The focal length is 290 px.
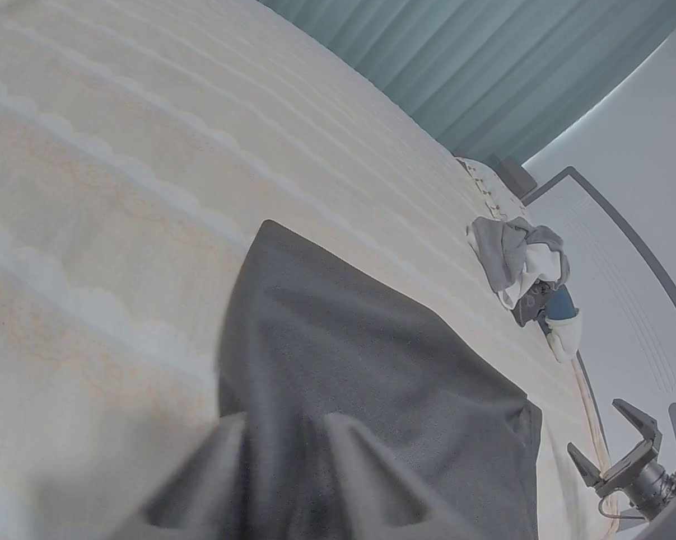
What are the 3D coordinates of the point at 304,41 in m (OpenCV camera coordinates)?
(-0.076, -0.706, 0.756)

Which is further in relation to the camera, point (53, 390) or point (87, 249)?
point (87, 249)

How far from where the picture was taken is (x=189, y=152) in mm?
159

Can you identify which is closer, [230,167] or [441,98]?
[230,167]

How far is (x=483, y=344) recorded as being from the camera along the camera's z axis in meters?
0.318

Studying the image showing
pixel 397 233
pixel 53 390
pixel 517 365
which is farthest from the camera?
pixel 517 365

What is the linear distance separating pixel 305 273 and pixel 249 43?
452 millimetres

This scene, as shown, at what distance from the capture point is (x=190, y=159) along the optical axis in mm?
157

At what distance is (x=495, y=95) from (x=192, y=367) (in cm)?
186.7

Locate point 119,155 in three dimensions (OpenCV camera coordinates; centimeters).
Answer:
(-11.5, -6.3, 12.1)

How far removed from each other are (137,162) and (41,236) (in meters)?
0.070

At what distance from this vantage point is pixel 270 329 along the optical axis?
0.393 feet

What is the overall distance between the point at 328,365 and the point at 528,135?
2.009 meters

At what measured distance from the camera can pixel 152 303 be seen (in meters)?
0.100

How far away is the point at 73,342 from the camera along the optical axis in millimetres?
72

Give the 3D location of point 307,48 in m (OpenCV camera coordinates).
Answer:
(-0.061, -0.601, 0.673)

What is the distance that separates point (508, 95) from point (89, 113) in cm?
187.4

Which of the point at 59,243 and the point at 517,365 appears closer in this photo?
the point at 59,243

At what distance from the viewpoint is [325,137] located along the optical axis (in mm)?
324

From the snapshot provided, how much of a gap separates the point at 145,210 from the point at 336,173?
0.658 ft

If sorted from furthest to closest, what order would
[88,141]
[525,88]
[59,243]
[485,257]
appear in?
1. [525,88]
2. [485,257]
3. [88,141]
4. [59,243]

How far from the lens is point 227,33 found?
349 mm

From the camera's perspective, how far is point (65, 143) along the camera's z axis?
0.100 metres
